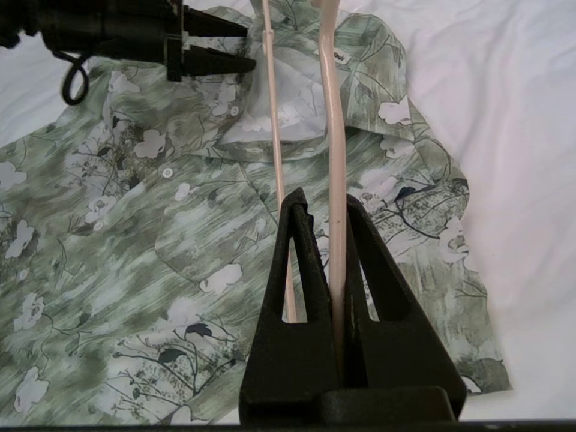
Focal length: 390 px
* **estimated depth of the spot at (213, 325) (mm):** 337
* **distance from camera to the spot at (236, 236) (mm):** 377
* **the spot at (166, 405) depth (from camera) (mm):** 315
* **nearer item, the spot at (369, 165) vs the spot at (475, 380):** spot at (475, 380)
* **sensor-to-spot at (372, 40) distance (mm):** 398
* **the spot at (302, 161) z distance from camera (mm):** 398
* **measured distance the spot at (213, 325) to the spot at (372, 40) (mm):** 322
